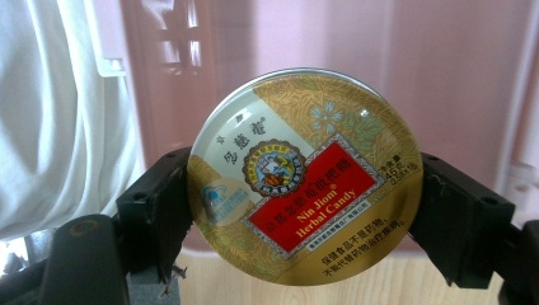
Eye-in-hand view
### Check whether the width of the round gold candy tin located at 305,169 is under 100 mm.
yes

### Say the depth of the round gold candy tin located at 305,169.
Roughly 80 mm from the viewpoint.

